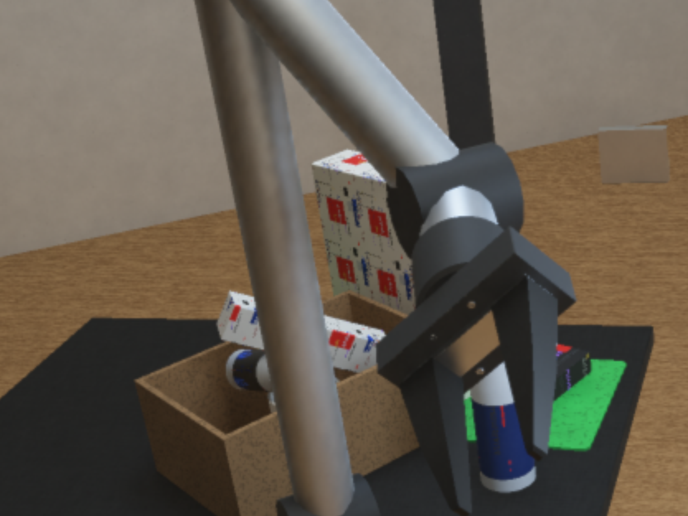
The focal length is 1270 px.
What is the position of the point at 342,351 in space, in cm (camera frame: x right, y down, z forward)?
(-0.2, 10.7, 144.5)

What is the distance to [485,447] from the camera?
133.6cm

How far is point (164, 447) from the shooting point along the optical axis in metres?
1.452

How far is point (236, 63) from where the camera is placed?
960mm

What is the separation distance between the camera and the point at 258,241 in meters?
1.015

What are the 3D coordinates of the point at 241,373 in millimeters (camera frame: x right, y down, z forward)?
(-116, 132, 1459)

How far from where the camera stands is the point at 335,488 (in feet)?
3.614

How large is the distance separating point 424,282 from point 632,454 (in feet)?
7.247

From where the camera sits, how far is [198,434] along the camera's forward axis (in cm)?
134.9

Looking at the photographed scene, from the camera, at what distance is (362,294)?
5.255ft

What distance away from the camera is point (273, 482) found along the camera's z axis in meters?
1.346

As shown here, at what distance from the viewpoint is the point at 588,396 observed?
4.930 feet

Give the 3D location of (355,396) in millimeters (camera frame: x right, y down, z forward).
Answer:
(12, 151, 1384)
